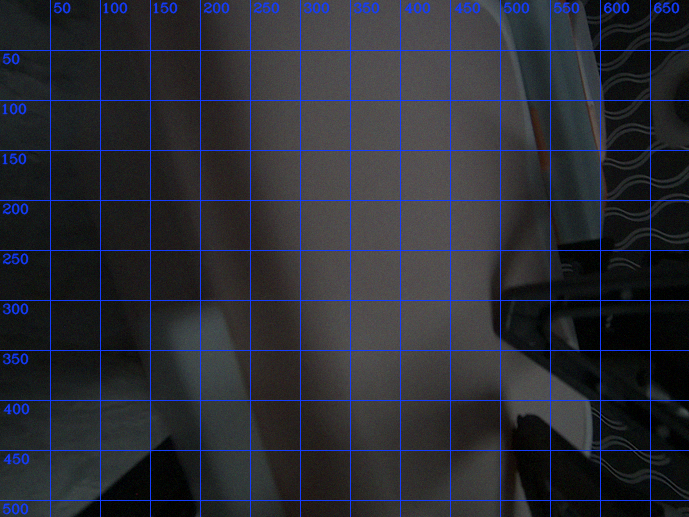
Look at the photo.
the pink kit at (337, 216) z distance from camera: 5.7 centimetres
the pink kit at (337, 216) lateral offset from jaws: 0.5 centimetres to the left
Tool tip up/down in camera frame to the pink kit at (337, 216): up
